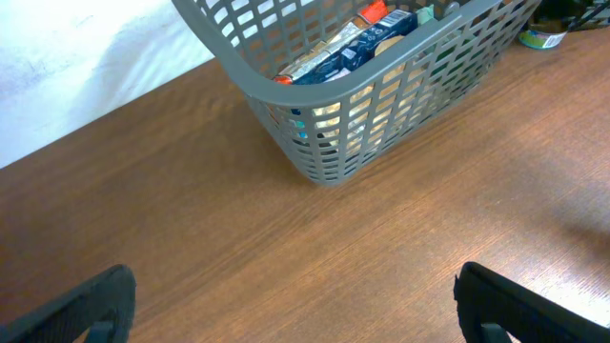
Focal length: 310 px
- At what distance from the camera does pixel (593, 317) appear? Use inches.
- Depth: 14.6in.
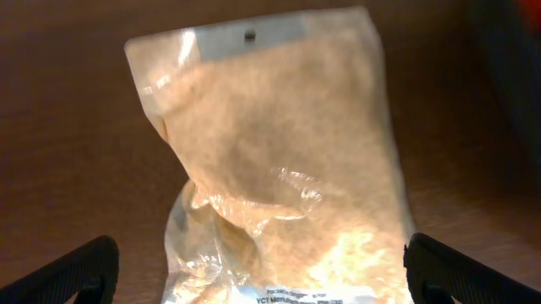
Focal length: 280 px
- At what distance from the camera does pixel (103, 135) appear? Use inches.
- Depth: 7.5in.
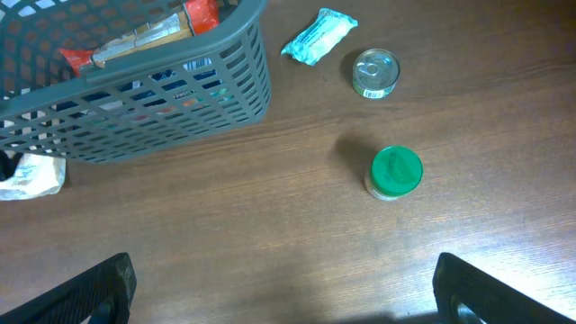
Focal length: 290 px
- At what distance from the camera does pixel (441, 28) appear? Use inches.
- Depth: 20.2in.
